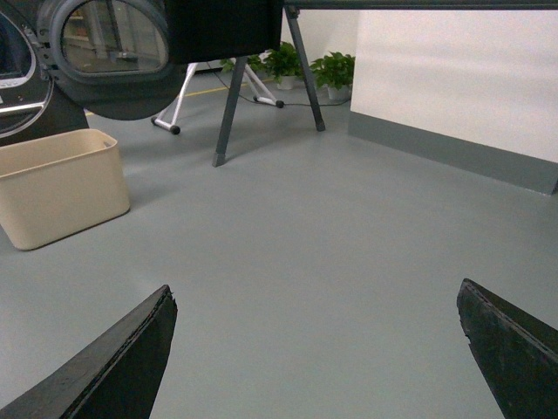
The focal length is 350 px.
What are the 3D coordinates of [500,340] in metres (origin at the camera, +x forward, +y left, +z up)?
(0.081, -0.052, -0.030)

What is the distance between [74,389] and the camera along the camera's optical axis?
63 mm

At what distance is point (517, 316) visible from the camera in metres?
0.08

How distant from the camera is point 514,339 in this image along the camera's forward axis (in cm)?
7.7

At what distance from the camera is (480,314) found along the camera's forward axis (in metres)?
0.09

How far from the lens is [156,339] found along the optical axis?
0.285 ft

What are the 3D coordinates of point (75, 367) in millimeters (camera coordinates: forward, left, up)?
(68, 40, -30)

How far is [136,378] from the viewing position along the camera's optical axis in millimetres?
78

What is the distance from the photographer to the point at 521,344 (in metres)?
0.07

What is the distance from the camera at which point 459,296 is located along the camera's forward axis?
0.10m

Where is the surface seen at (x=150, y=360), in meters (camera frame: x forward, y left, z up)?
(0.084, 0.031, -0.036)

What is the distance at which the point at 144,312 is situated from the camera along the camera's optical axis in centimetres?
8.5
